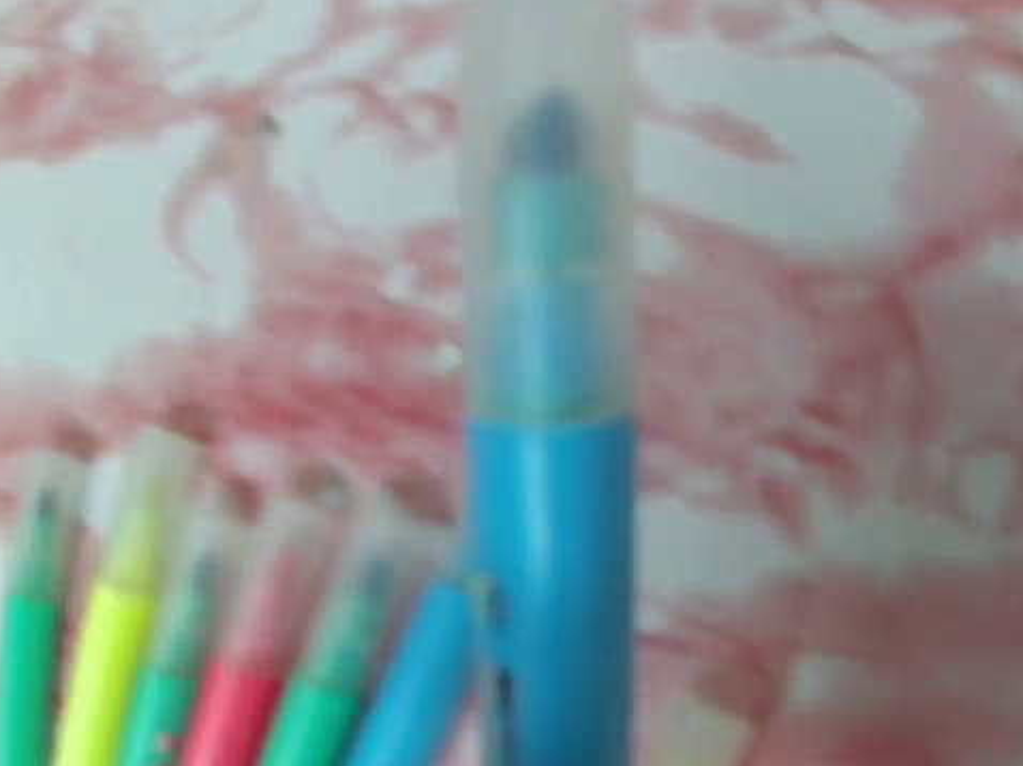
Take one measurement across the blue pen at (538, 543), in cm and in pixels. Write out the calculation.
Real span ≈ 1.4 cm
Edges: (467, 544), (631, 542)
Span in the image = √((631 − 467)² + (544 − 542)²) = 164 px
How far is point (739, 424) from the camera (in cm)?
15.8
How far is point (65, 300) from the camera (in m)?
0.199
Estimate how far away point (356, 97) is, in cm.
18.5
